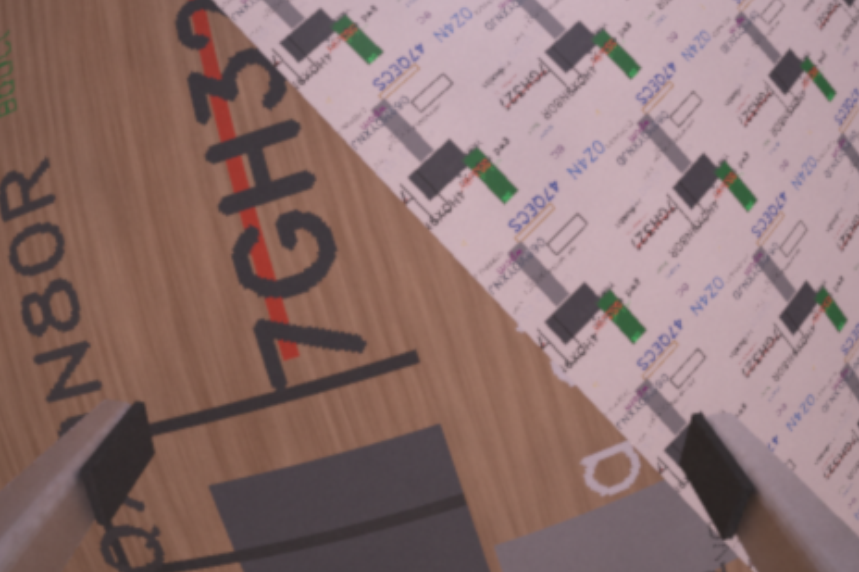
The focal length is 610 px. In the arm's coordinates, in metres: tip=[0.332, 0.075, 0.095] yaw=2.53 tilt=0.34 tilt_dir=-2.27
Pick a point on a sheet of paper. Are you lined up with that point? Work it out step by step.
Sheet of paper: pixel (650, 102)
Going straight down, the gripper lands at: (412, 396)
Gap right in the image ≈ 0.066 m
Gap up in the image ≈ 0.079 m
Image right, in the arm's axes = (cos(yaw), sin(yaw)) = (cos(2.53), sin(2.53)) = (-0.819, 0.574)
Image up, in the arm's axes = (-sin(yaw), cos(yaw)) = (-0.574, -0.819)
Move = gap right × image right + gap up × image up = 0.066 × (-0.819, 0.574) + 0.079 × (-0.574, -0.819) = (-0.099, -0.027) m
Goal = tip + move = (0.332, 0.075) + (-0.099, -0.027) = (0.233, 0.048) m
Distance to move = √((-0.099)² + (-0.027)²) = 0.103 m
Lined up (within 0.02 m)? 0.103 ≥ 0.02, so no
